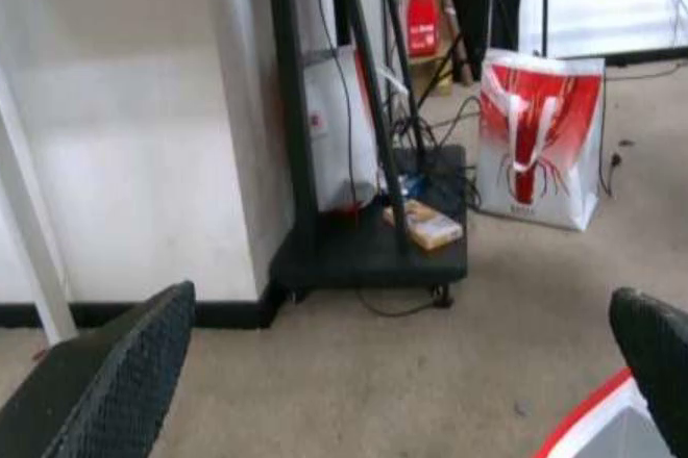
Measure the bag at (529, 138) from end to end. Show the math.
Physical size ≈ 28.8 cm
Edges: (480, 136), (601, 143)
Size in pixels = √((601 - 480)² + (143 - 136)²) = 121 px
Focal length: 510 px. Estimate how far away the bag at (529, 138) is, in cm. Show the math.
Depth = focal length · physical size / size in pixels = 510 · 28.8 / 121 = 121.4 cm
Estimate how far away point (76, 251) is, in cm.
108.5
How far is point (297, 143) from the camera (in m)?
1.041
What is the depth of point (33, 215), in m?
1.002
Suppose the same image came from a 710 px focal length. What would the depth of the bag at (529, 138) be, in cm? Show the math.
Depth = focal length · physical size / size in pixels = 710 · 28.8 / 121 = 169.0 cm
